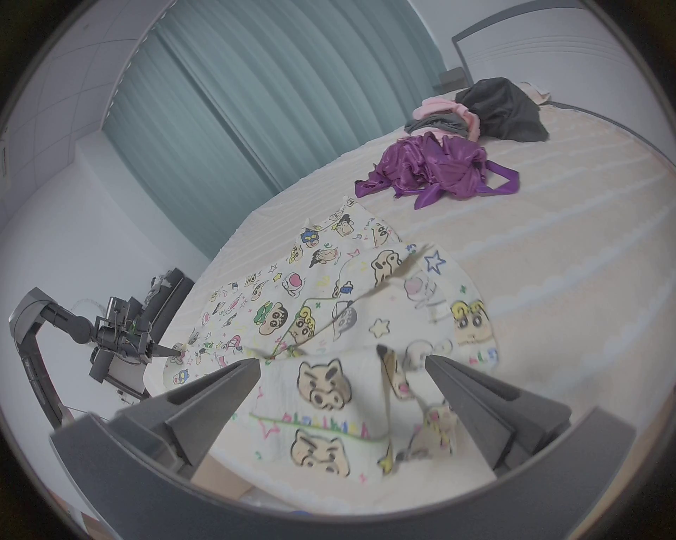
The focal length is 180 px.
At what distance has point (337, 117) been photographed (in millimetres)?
1150

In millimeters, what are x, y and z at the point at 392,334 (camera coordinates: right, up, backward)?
(55, -63, -170)

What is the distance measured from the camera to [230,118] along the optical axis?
113.7cm

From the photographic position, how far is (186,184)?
1523 millimetres

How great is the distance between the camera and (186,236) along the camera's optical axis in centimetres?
203.8

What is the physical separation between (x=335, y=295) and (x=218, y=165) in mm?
1946

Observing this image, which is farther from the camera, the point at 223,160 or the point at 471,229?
the point at 223,160

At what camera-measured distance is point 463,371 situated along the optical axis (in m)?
0.065

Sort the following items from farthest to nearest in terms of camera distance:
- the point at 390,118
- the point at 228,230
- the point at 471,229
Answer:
1. the point at 228,230
2. the point at 390,118
3. the point at 471,229

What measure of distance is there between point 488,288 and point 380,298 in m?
0.116

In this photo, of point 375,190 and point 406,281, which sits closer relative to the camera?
point 406,281

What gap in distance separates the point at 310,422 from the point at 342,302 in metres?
0.135

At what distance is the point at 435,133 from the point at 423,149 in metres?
0.155

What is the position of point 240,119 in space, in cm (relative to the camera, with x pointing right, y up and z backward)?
(-82.4, 127.8, -115.1)

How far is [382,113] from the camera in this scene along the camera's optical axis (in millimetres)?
1103

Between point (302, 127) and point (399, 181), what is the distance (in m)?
1.365

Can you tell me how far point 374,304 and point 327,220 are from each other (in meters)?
0.287

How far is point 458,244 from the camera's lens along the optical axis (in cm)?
19.3

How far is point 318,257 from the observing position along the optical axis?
0.328 metres

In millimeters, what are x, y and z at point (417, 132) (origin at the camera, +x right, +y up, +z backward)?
(198, 343, -364)

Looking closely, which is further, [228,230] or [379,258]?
[228,230]

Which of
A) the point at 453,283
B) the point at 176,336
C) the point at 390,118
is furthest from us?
the point at 390,118

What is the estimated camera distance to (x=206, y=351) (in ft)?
0.982
